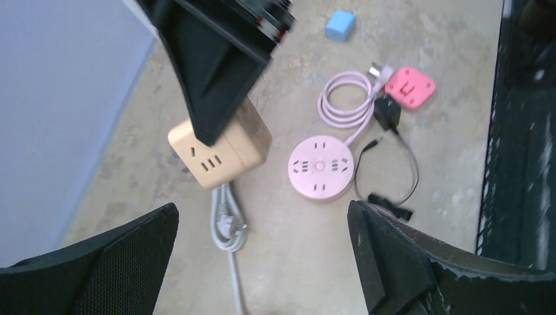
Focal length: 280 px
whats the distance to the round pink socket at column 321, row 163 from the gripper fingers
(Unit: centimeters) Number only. 28.8
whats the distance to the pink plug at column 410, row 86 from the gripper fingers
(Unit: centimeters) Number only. 38.4
